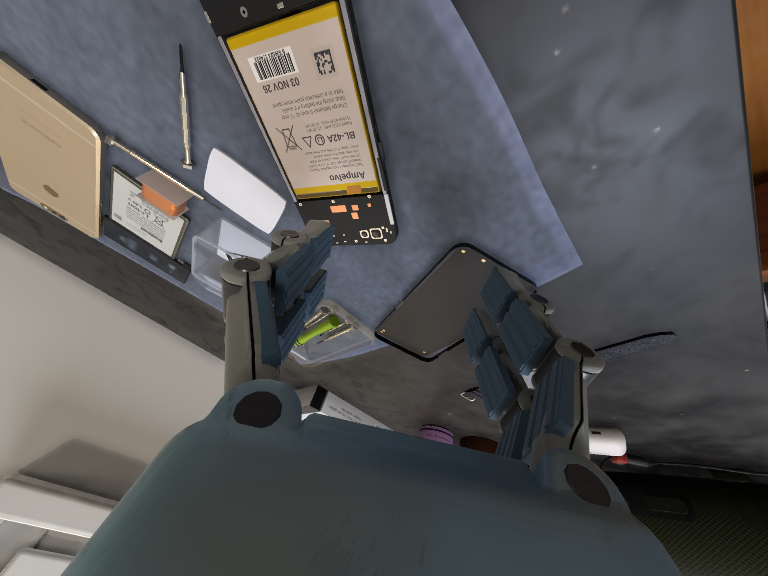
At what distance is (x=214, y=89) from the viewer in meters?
0.160

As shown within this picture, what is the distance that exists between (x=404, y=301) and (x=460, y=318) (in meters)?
0.052

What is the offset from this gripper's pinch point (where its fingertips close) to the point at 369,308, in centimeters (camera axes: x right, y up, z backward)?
(-2.5, -1.7, -12.5)

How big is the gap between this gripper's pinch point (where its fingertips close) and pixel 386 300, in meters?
0.110

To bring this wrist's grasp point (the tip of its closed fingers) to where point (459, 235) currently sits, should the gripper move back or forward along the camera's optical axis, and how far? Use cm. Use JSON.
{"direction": "forward", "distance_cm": 4.0}

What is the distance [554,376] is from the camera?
3.30 inches

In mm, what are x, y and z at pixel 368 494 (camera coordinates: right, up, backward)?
(-2, -30, -40)

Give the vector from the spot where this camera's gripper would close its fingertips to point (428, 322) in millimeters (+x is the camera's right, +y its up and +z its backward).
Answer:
(32, -30, -114)

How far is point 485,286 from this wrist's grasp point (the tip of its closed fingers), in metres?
0.047

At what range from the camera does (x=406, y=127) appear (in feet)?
0.490

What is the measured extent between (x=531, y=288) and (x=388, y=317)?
124 millimetres

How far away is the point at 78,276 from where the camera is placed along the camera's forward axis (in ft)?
1.290

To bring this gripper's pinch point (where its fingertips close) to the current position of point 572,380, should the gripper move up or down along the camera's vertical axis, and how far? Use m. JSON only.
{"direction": "down", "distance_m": 0.024}

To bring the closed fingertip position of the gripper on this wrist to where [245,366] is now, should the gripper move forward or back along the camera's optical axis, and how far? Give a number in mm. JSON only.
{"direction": "back", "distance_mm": 87}

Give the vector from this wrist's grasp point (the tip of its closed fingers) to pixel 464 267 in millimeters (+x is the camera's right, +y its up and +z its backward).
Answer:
(50, 18, -57)

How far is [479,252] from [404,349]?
15.4cm

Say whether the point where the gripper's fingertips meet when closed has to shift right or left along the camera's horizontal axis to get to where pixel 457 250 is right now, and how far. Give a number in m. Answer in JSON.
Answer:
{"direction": "right", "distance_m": 0.042}

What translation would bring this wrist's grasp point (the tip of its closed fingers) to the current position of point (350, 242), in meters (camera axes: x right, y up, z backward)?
(-0.035, 0.037, -0.059)

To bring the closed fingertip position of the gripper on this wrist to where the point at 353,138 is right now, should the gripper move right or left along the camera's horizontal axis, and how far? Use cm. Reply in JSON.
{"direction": "left", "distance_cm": 2.7}

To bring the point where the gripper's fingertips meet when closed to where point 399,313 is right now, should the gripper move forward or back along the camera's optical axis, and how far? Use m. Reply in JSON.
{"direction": "forward", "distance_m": 0.115}
